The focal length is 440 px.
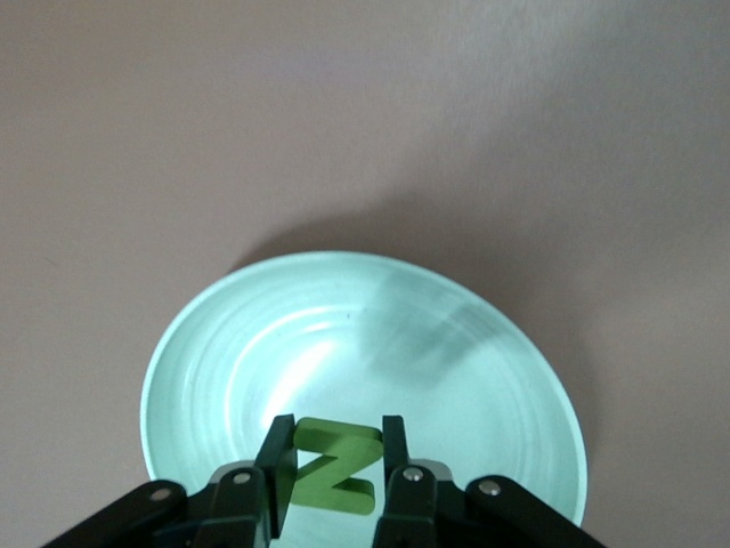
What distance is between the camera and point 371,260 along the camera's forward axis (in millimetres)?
168

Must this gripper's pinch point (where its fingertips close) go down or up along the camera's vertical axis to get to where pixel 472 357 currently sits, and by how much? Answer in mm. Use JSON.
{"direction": "up", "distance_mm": 25}

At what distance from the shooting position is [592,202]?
0.563 feet

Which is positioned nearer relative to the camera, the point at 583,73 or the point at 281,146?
the point at 583,73

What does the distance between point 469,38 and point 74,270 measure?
0.705 ft

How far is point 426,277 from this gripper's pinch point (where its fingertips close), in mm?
68

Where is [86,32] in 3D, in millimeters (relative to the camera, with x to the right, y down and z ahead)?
(-122, -106, 190)

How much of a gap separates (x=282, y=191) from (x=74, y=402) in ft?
0.579

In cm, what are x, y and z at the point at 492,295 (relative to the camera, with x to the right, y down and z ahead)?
(5.3, 0.8, 18.9)

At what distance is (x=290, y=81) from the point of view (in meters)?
0.180

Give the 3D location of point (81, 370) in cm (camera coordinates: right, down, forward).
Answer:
(-15.7, 5.2, 24.0)

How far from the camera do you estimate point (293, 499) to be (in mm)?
148

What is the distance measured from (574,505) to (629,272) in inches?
3.79

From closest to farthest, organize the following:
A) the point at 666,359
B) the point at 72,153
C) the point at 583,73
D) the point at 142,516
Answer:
the point at 142,516 < the point at 583,73 < the point at 666,359 < the point at 72,153

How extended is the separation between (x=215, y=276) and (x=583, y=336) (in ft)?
0.551

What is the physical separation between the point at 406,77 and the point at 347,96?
2.5 centimetres

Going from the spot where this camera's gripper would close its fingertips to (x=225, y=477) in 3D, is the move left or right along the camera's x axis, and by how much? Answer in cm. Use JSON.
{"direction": "left", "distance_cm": 2.7}

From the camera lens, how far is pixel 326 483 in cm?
14.8

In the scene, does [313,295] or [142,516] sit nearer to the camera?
[142,516]

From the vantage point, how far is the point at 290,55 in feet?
0.583

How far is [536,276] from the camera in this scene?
0.183m

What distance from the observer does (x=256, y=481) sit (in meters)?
0.114

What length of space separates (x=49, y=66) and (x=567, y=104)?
22.3 cm

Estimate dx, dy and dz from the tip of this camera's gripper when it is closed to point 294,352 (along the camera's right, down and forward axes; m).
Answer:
(-0.023, -0.024, 0.042)

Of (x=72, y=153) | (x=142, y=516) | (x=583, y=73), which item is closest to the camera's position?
(x=142, y=516)

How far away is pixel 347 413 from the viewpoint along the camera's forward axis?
0.209 meters

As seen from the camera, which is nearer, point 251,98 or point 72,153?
point 251,98
